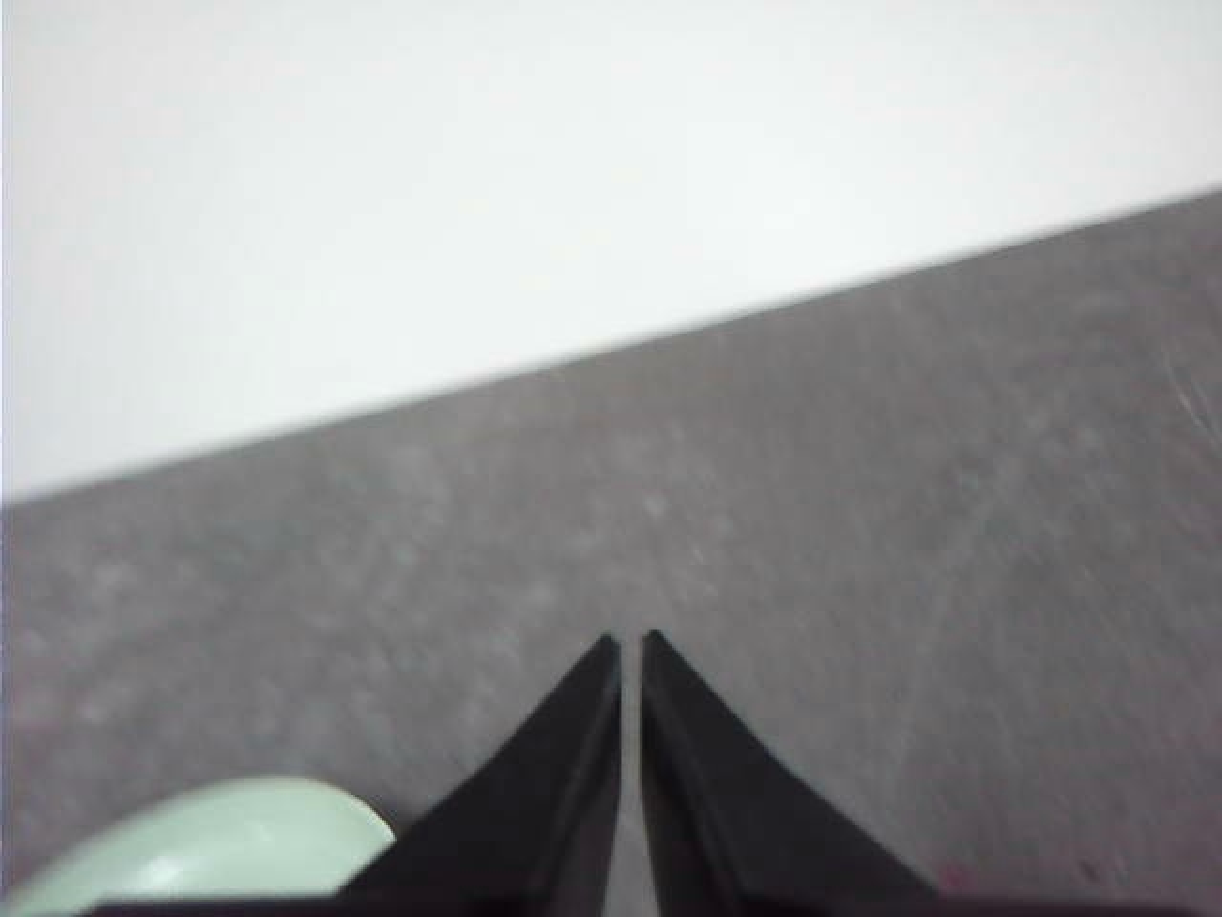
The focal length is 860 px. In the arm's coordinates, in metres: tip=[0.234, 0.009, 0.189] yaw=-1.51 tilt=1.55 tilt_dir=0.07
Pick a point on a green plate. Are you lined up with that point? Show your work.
Green plate: pixel (210, 841)
Going straight down, the gripper lands: below the picture
Error right in the picture ~ -0.218 m
Error up in the picture ~ 0.154 m
Picture right, in the arm's axes = (cos(yaw), sin(yaw)) = (cos(-1.51), sin(-1.51)) = (0.061, -0.998)
Picture up, in the arm's axes = (-sin(yaw), cos(yaw)) = (0.998, 0.061)
Move = error right * picture right + error up * picture up = -0.218 * (0.061, -0.998) + 0.154 * (0.998, 0.061) = (0.140, 0.227) m
Goal = tip + move = (0.234, 0.009) + (0.140, 0.227) = (0.374, 0.236) m
Length of the move = sqrt(0.140**2 + 0.227**2) = 0.267 m
Lined up (within 0.02 m)? 0.267 >= 0.02, so no
